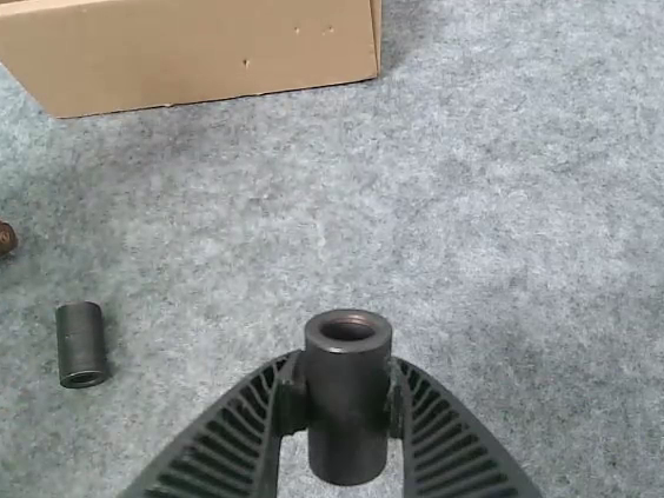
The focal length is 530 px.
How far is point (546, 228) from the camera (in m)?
0.244
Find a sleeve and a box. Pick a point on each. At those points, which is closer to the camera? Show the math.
Sleeve: at (80, 343), depth: about 22.6 cm
Box: at (192, 52), depth: about 26.3 cm
Comparison: 22.6 < 26.3
Closer: sleeve
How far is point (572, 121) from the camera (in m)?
0.267
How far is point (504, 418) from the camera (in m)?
0.211
